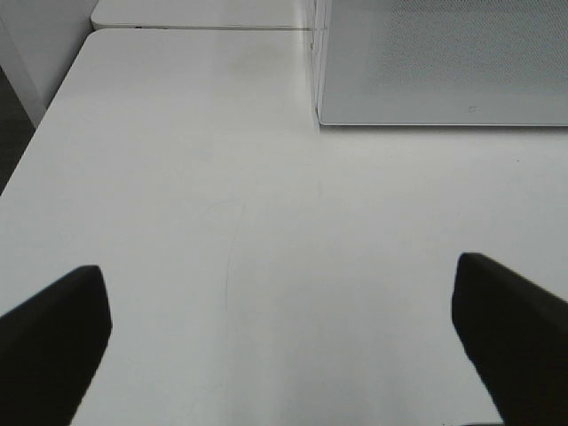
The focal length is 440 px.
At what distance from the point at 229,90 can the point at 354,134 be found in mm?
184

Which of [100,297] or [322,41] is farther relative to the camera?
[322,41]

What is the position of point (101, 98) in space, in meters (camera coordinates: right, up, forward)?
(-0.239, 0.126, 0.583)

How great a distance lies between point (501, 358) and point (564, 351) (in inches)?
0.91

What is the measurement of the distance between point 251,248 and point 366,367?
0.150 metres

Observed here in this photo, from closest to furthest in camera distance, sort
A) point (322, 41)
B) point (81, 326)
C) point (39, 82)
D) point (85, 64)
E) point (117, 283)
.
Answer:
point (81, 326) → point (117, 283) → point (322, 41) → point (39, 82) → point (85, 64)

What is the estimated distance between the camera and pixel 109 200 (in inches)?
18.43

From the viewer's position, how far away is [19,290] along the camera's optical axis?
1.305ft

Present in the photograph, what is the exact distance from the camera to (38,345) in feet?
0.294

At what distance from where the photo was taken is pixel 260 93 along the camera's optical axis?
1.942 feet

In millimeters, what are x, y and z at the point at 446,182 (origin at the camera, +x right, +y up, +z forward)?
(182, 12, 486)

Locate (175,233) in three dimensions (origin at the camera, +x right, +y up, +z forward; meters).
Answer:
(-0.108, -0.040, 0.440)

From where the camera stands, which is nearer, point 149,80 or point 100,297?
point 100,297

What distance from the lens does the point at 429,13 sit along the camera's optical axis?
0.427 meters

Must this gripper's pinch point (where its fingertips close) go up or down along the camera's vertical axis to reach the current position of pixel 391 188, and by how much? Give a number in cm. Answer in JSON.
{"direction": "up", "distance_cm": 3.7}

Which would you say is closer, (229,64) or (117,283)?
(117,283)

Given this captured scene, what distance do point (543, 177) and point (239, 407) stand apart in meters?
0.400

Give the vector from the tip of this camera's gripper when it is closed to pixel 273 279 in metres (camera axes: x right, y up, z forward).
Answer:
(-0.008, -0.048, 0.287)

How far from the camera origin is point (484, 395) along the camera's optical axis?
34.3 cm

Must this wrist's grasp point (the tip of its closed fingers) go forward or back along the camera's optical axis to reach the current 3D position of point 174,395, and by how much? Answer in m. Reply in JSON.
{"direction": "forward", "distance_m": 0.220}

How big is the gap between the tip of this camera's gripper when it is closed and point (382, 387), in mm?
267

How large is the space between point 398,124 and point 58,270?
0.401 metres

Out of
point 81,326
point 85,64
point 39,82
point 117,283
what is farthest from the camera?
point 85,64

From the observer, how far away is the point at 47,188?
0.479 metres

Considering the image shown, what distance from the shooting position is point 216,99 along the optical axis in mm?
581

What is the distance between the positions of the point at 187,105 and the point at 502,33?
371 millimetres

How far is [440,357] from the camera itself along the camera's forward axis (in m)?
0.362
